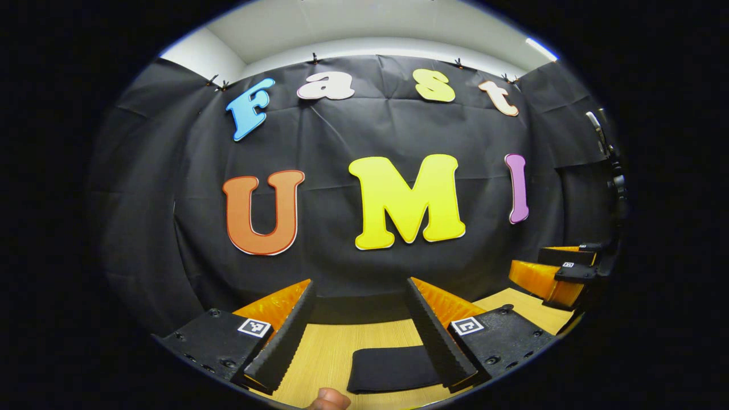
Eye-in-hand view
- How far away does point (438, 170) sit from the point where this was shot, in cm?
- 49.3 cm
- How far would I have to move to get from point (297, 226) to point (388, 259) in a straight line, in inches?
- 10.3 in
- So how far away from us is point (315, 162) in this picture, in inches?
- 19.5 in
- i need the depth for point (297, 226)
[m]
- 0.455 m
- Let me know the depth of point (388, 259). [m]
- 0.463 m
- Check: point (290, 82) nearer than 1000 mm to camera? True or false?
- true
